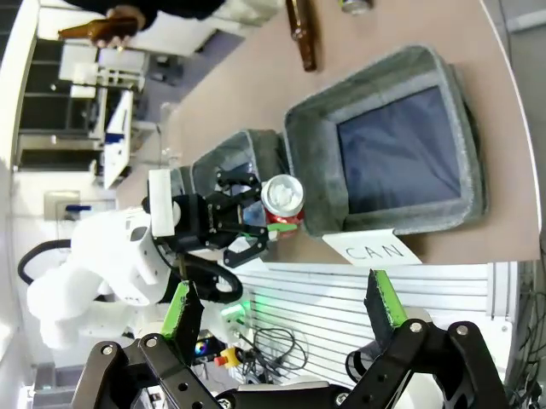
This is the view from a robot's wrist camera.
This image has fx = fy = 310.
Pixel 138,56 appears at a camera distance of 165.7 inches.
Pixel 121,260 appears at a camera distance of 15.4 inches.
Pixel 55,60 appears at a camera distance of 164.9 inches.
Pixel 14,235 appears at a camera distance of 165.7 inches.
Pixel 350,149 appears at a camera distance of 20.3 inches.
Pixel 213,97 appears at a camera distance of 36.1 inches.
